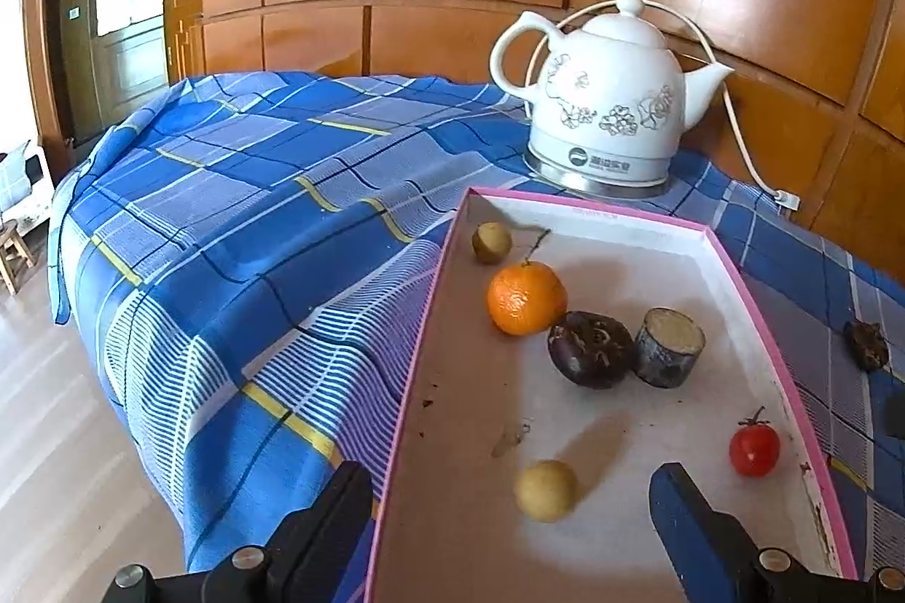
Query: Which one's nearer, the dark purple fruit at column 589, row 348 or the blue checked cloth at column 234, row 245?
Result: The dark purple fruit
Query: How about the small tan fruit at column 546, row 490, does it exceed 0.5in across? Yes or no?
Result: Yes
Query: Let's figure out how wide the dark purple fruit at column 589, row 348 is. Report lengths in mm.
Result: 44mm
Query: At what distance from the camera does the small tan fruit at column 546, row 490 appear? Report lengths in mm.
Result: 158mm
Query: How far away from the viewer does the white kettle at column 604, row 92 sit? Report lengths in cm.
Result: 33.2cm
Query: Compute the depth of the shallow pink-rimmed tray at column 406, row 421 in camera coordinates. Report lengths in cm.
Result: 16.7cm
